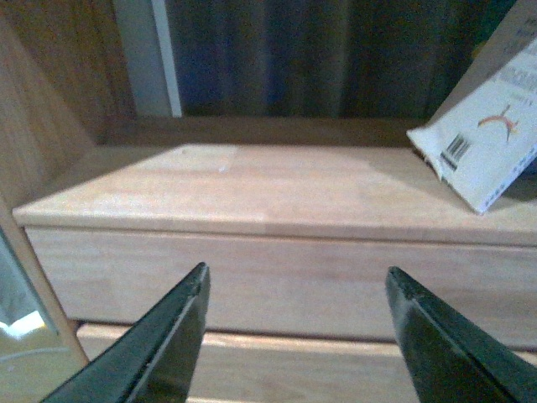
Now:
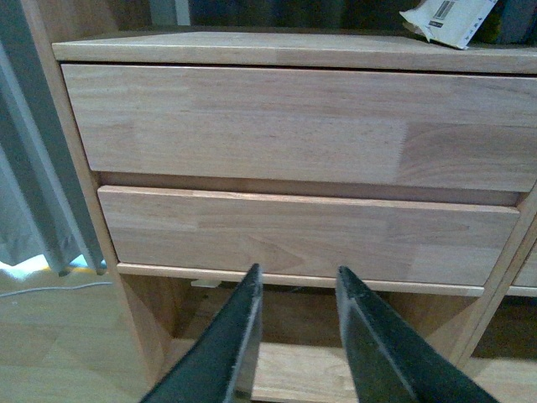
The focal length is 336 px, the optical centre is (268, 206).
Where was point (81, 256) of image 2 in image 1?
hidden
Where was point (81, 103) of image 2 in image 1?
[51, 263]
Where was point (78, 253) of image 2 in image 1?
hidden
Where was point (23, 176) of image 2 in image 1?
hidden
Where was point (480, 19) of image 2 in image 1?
[503, 186]
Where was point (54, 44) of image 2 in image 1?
[15, 212]
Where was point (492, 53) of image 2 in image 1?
[516, 220]
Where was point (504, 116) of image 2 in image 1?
[531, 283]
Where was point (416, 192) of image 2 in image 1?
hidden
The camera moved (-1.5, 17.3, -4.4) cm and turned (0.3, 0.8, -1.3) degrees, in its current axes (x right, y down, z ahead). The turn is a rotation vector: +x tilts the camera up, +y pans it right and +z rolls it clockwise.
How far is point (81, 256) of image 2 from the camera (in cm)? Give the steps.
In image 1: hidden, so can't triangulate
Depth ≈ 116.3 cm
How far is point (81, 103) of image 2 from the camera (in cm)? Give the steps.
In image 1: (51, 263)
Lens distortion: small
With the camera's turn undone = (51, 263) rotated by (-0.3, -0.8, 1.3) degrees = (43, 260)
Shift in y = 260 - 103 = 157 px
Pixels from centre = 260 - 206 = 54 px
Depth = (focal length × move down - pixels from centre × move ahead) / shift = (336 × 17.3 - 54 × (-4.4)) / 157 = (5812.8 - (-237.6)) / 157 = 6050.4 / 157 = 38.5 cm
